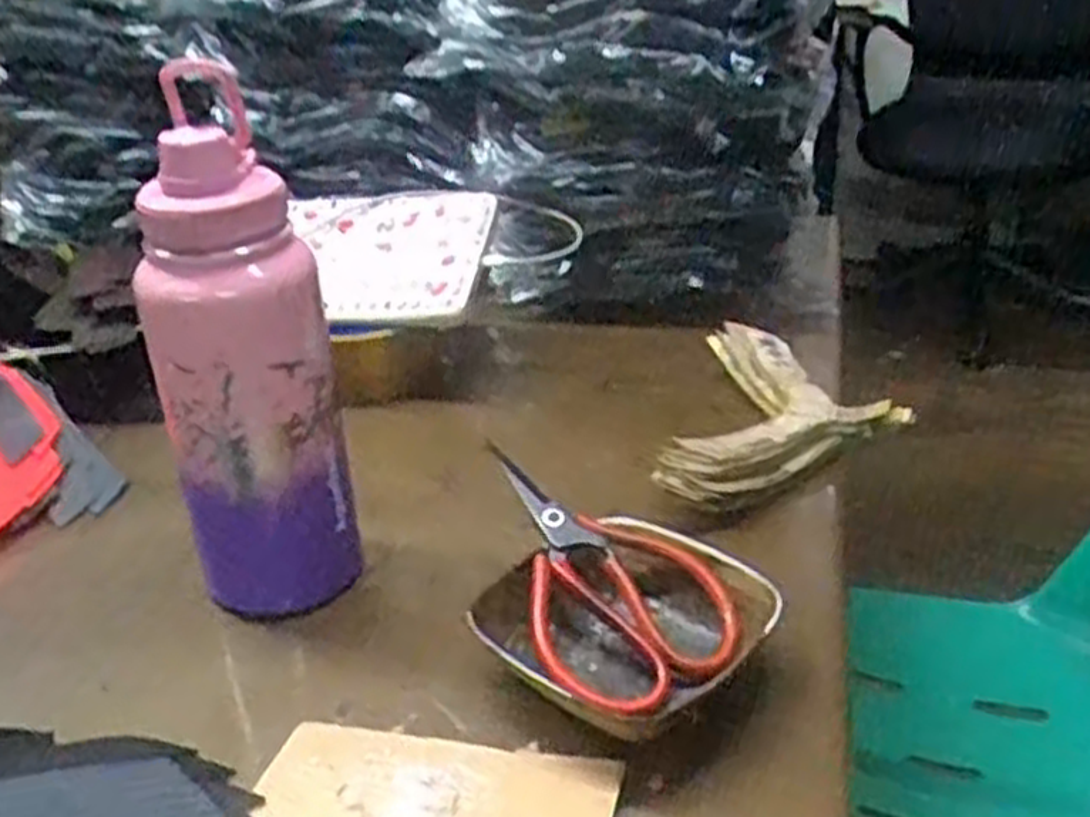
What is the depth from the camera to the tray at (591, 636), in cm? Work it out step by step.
Opposite edges: (698, 539), (545, 700)
Actual span parallel to the image plane ≈ 11.1 cm
Apparent span = √((698 − 545)² + (700 − 539)²) = 222 px
Focal length ≈ 1060 px
Distance = focal length × actual span / apparent span = 1060 × 11.1 / 222 = 53.0 cm
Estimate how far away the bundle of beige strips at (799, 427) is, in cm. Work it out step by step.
Opposite edges: (705, 336), (914, 422)
Actual span parallel to the image plane ≈ 15.2 cm
Apparent span = √((914 − 705)² + (422 − 336)²) = 226 px
Distance = focal length × actual span / apparent span = 1060 × 15.2 / 226 = 71.3 cm
